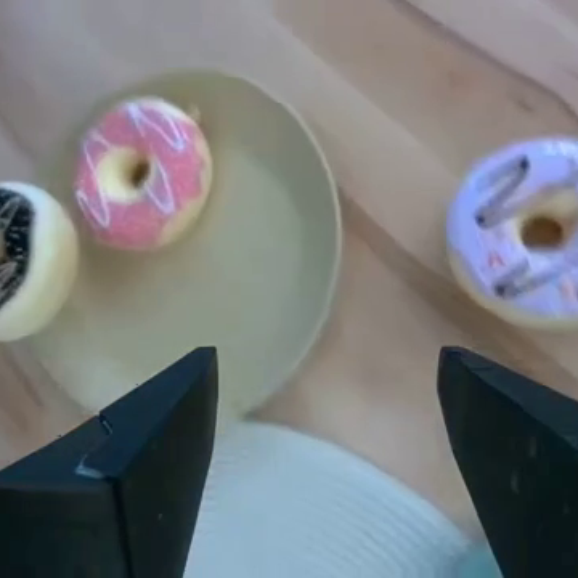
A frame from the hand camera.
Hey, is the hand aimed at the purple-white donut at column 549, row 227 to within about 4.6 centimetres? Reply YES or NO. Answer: NO.
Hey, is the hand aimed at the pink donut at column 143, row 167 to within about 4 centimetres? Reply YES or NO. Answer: NO.
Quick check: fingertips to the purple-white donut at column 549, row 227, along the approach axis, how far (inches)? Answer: 5.1 inches more.
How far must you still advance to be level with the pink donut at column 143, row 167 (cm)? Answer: 19.1 centimetres in the pointing direction.
